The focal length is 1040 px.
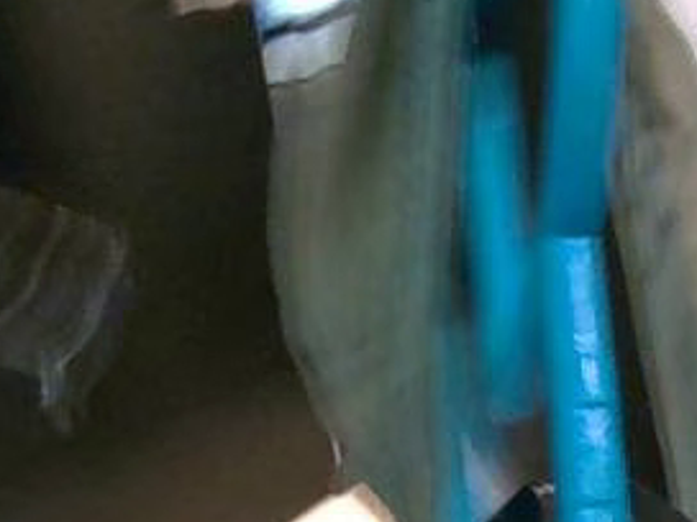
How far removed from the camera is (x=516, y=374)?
0.111 metres

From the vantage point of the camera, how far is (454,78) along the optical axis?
124 millimetres

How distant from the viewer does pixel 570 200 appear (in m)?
0.099

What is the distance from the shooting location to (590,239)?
10.0cm

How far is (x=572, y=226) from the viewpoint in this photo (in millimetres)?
99

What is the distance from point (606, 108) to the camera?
0.097 m
